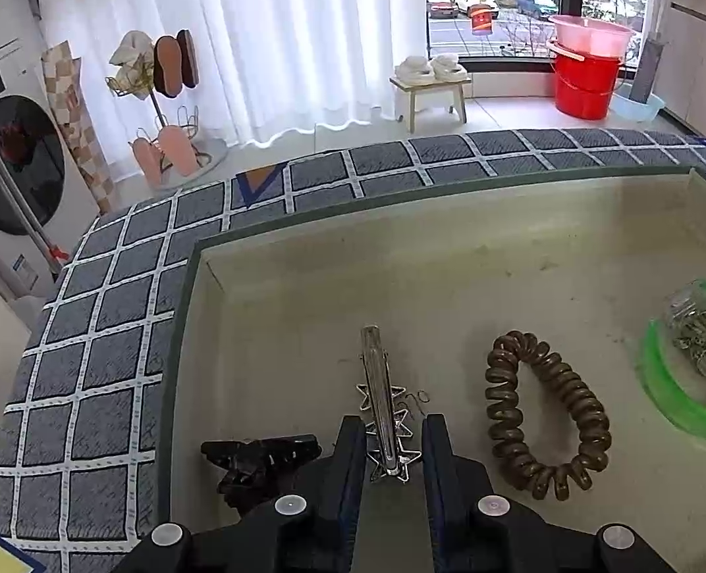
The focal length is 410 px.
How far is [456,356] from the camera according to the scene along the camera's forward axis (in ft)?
0.500

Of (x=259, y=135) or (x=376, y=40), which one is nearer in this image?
(x=376, y=40)

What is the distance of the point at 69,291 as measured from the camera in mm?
234

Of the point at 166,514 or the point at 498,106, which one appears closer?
the point at 166,514

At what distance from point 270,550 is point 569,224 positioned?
20.0 centimetres

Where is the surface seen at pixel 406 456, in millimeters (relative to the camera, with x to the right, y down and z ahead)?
(16, 55, 122)

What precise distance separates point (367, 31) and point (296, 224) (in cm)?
156.3

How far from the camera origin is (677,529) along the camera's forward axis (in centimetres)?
8.6

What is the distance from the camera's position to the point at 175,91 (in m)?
1.302

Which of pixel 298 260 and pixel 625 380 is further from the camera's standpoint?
pixel 298 260

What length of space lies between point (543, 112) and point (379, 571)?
1.907m

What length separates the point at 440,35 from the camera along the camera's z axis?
154.1cm

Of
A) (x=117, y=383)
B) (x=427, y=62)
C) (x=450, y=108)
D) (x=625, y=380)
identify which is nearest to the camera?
(x=625, y=380)

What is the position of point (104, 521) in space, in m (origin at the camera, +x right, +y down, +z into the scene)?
(-0.108, 0.093, 0.126)

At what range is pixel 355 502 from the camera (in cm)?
8.0

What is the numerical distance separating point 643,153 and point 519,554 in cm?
32.1

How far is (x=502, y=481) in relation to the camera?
0.371 ft

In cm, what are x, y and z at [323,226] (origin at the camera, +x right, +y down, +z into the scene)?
(-1.4, -2.7, 18.3)

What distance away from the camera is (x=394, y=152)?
0.270 m

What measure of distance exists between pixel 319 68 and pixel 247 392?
1.633 m

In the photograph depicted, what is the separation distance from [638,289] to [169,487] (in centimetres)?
21.0

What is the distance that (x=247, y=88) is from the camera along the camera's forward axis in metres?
1.509

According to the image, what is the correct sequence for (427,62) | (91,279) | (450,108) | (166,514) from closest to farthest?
(166,514) → (91,279) → (427,62) → (450,108)
